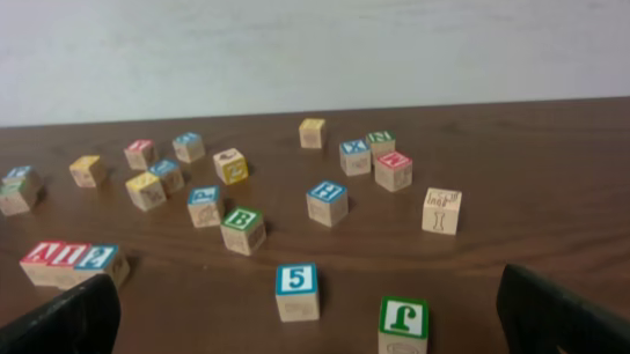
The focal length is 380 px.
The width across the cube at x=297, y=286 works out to 30 mm.
